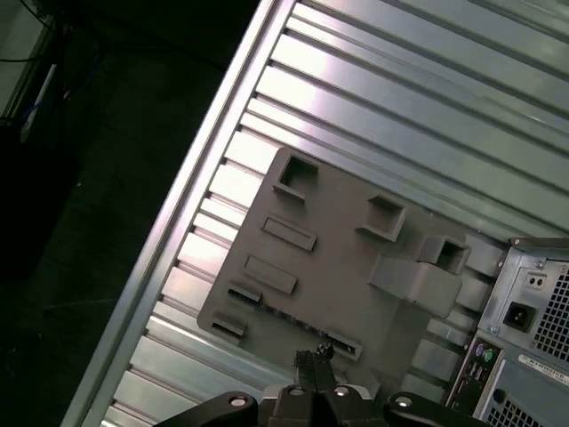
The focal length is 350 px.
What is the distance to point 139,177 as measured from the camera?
117.4cm

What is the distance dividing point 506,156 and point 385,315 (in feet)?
0.701

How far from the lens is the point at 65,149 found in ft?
3.897

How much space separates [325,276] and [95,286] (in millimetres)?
1051

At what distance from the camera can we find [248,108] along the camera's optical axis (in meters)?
0.378

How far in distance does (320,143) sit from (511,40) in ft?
0.775

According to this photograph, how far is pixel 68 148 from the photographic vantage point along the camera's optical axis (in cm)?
118.8

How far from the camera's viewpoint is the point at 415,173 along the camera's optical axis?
37.4cm

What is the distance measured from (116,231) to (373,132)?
1.034m

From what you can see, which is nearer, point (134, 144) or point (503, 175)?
point (503, 175)

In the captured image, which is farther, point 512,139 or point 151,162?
point 151,162

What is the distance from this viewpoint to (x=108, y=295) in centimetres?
115.2

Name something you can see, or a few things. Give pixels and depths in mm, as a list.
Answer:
- thin dark strip [292, 318]: 355 mm
- grey fixture plate [347, 258]: 362 mm

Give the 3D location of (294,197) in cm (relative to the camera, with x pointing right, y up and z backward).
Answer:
(1.0, 1.9, -35.2)

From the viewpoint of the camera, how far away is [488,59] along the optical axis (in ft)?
1.235

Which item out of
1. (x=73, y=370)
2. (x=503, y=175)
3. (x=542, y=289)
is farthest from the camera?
(x=73, y=370)

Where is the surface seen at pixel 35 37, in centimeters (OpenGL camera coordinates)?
(-75.8, 54.5, -105.8)

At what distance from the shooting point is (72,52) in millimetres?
1177
